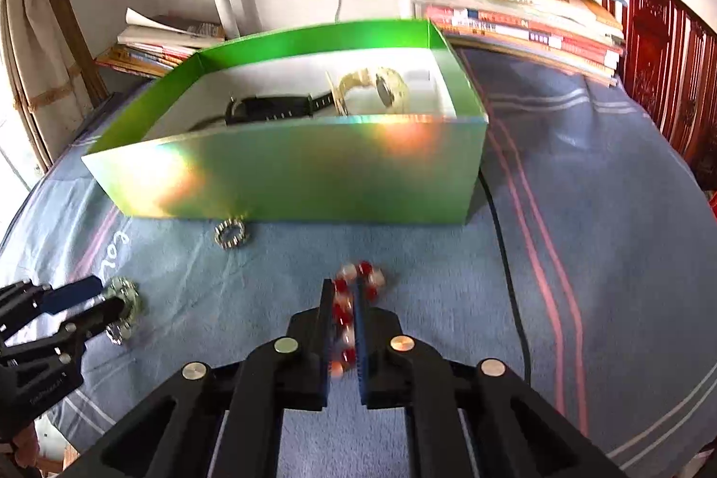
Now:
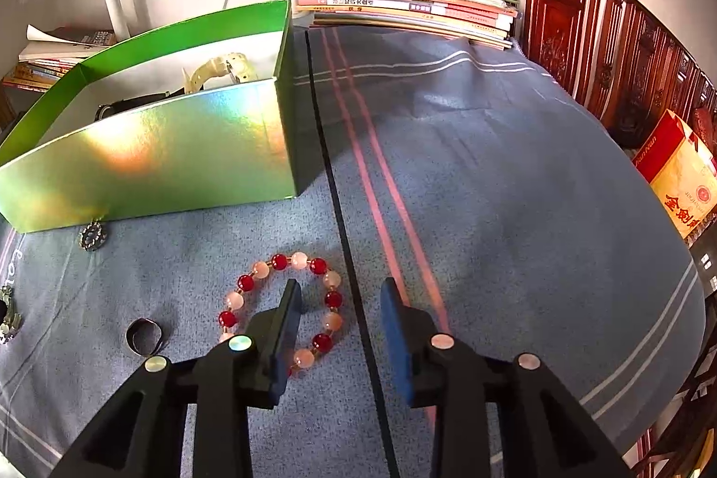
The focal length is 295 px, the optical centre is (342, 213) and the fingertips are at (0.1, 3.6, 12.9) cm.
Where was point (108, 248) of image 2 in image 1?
[252, 250]
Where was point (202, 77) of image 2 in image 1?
[346, 86]
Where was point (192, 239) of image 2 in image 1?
[360, 256]
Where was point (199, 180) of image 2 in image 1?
[365, 197]
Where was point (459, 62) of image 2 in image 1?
[581, 101]
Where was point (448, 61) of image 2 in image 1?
[571, 98]
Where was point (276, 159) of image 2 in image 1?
[459, 191]
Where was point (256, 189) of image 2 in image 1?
[427, 213]
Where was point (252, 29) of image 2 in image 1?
[392, 43]
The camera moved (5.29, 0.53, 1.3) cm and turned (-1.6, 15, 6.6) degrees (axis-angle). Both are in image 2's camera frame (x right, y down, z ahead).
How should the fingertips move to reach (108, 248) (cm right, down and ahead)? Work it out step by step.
Same point in image 1: (252, 250)
Lens distortion: too large to triangulate
Estimated depth ≈ 14.3 cm
Right of the camera ≈ -14.9 cm
Down from the camera ≈ 2.3 cm
From the fingertips = (right, down, depth) − fingertips = (-14.9, 2.3, 14.3) − (0.1, 3.6, 12.9) = (-15.0, -1.3, 1.4) cm
Would the fingertips close on that exact spot? no
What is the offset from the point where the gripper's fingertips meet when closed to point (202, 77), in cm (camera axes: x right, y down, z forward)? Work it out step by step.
Same point in image 1: (346, 86)
Lens distortion: too large to triangulate
Estimated depth ≈ 22.0 cm
Right of the camera ≈ -12.5 cm
Down from the camera ≈ -12.0 cm
From the fingertips = (right, down, depth) − fingertips = (-12.5, -12.0, 22.0) − (0.1, 3.6, 12.9) = (-12.6, -15.6, 9.1) cm
Would the fingertips close on that exact spot? no
